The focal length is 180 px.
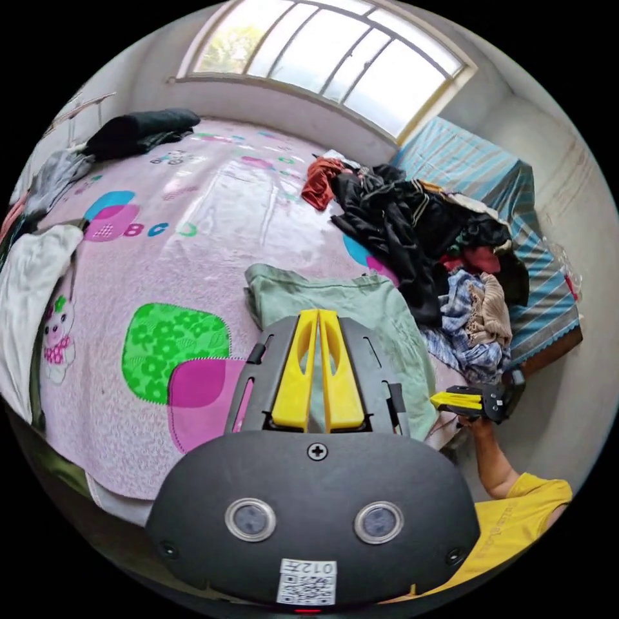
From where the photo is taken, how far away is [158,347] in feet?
0.657

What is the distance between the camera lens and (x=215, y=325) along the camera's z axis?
258 mm

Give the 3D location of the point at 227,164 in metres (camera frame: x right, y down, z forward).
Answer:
(-0.336, -0.602, 0.534)

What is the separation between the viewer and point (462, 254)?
27.58 inches

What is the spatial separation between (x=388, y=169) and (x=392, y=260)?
0.722 metres

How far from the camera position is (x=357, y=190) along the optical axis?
684 mm

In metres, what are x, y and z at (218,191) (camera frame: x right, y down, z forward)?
(-0.275, -0.368, 0.429)

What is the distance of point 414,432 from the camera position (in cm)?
27.7

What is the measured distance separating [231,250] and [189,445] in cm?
36.1

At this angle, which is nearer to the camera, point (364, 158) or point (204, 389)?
point (204, 389)

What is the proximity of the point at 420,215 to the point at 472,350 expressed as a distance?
686mm

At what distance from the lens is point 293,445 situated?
0.160ft

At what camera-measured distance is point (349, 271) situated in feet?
1.610

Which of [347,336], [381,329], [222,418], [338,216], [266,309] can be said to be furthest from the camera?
[338,216]

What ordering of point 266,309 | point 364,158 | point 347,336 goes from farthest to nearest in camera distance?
point 364,158 → point 266,309 → point 347,336

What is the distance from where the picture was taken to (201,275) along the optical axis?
0.975 feet

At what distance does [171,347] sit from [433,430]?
56.8 centimetres

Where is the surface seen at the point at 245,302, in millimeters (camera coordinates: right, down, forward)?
(-112, -22, 299)

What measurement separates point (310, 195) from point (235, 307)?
561 mm

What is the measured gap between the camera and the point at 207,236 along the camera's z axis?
0.342 m

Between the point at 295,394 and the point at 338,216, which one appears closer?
the point at 295,394

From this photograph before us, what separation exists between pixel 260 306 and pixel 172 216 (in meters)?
0.336

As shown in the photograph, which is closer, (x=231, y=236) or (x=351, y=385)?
(x=351, y=385)
